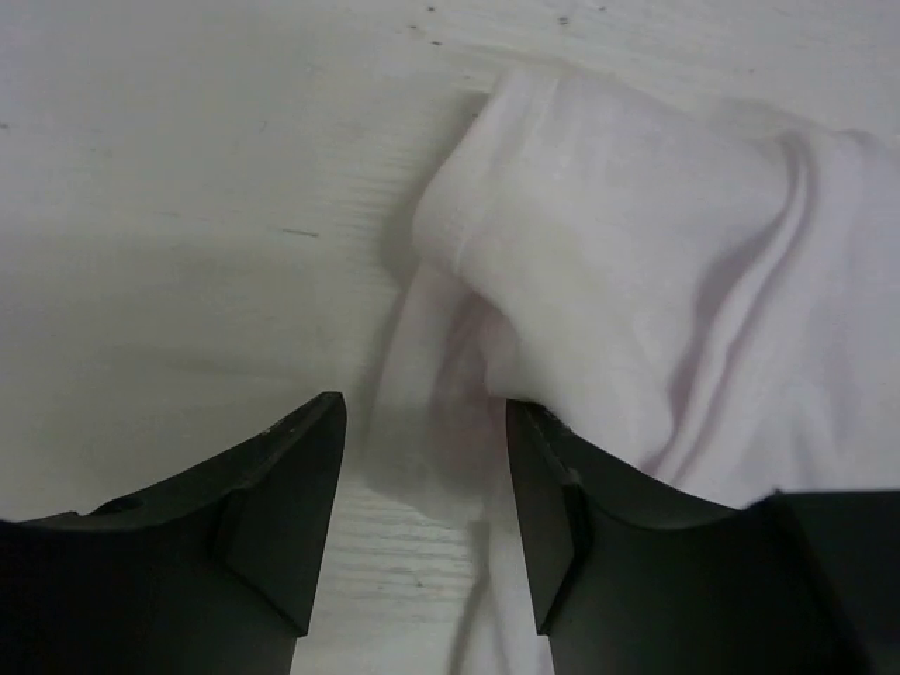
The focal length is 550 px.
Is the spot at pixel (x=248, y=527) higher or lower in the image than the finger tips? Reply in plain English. The spot at pixel (x=248, y=527) is lower in the image.
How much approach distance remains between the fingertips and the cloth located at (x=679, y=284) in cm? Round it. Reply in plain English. I'd say 4 centimetres.
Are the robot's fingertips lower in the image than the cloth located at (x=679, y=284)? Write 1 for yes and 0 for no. 1.
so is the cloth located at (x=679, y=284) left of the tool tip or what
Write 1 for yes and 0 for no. 0
